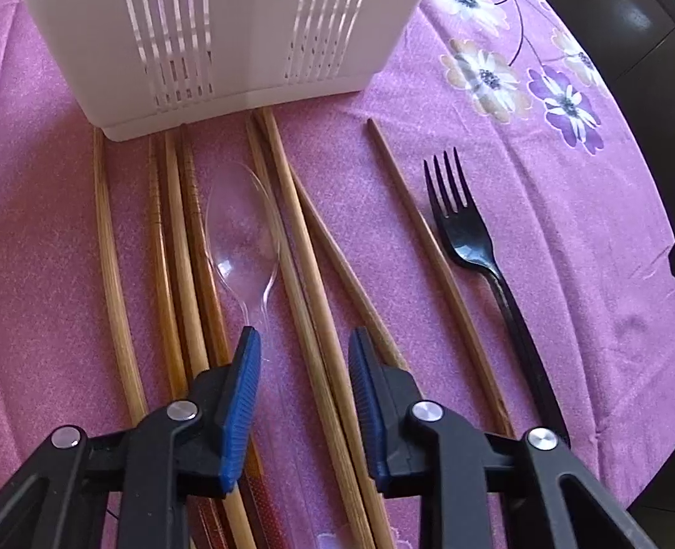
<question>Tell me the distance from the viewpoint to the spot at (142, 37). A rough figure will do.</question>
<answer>9 centimeters</answer>
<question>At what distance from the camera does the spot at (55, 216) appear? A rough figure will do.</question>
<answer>13 centimeters</answer>
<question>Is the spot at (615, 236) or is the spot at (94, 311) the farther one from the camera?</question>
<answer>the spot at (615, 236)</answer>
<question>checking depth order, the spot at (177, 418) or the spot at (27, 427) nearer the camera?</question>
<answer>the spot at (177, 418)</answer>
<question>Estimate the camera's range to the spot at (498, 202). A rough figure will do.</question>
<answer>18 centimeters</answer>
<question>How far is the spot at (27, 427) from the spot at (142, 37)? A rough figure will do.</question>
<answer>15 centimeters</answer>
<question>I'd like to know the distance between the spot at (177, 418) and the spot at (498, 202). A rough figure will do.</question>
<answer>17 centimeters</answer>
